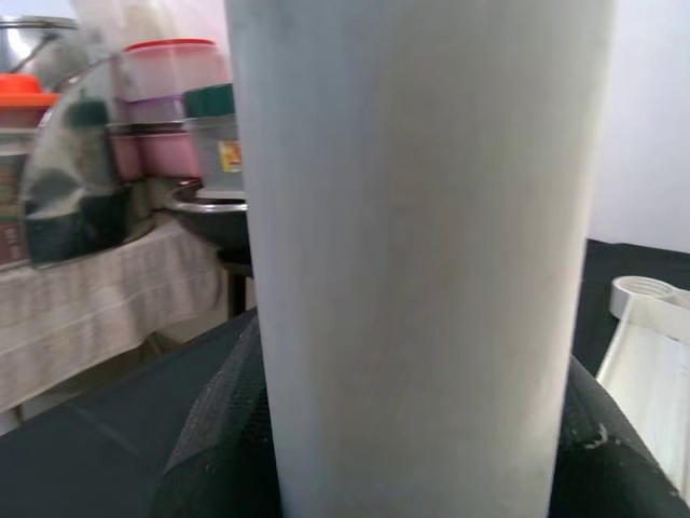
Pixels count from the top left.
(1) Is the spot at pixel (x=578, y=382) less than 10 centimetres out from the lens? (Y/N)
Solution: Y
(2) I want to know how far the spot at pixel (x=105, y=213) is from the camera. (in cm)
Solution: 80.3 centimetres
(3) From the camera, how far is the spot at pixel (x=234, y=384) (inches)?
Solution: 2.6 inches
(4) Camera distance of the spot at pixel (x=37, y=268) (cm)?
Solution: 71.1 centimetres
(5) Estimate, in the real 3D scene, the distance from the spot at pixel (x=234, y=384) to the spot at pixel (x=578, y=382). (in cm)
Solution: 5.4 centimetres
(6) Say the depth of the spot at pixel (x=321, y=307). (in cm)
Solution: 5.7 centimetres
